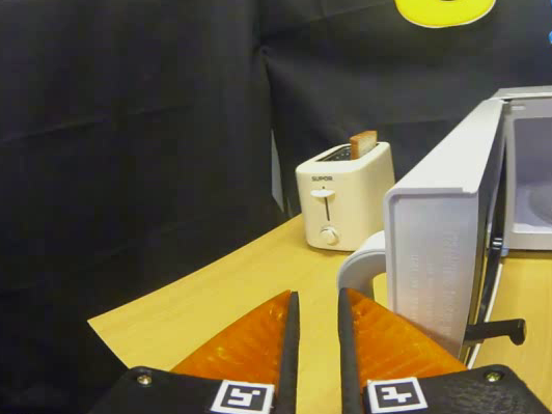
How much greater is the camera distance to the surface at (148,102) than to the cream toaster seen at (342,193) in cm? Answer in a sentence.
How much farther the surface at (148,102) is than the cream toaster seen at (342,193) from the camera: 28.7 centimeters.

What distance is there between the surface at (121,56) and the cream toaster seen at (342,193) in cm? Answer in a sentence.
The estimated distance from the cream toaster seen at (342,193) to the surface at (121,56) is 66.6 centimeters.

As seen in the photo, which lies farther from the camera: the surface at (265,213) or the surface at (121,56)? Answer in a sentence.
Comparing the surface at (265,213) with the surface at (121,56), the object at greater depth is the surface at (265,213).

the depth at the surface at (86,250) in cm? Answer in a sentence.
From where the picture was taken, the surface at (86,250) is about 74.8 centimeters away.

